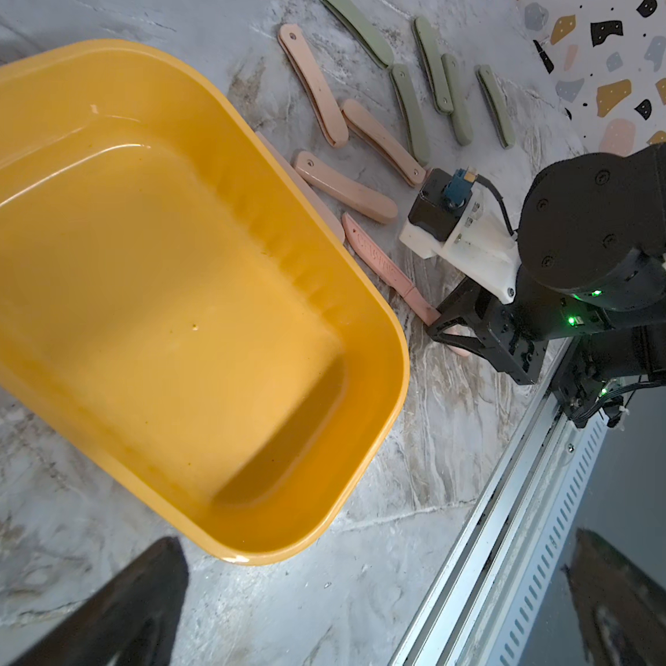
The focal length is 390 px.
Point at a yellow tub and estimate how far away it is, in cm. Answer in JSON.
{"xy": [69, 204], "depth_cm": 21.8}
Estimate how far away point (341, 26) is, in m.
0.36
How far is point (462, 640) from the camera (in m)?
0.33
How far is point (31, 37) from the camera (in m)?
0.23
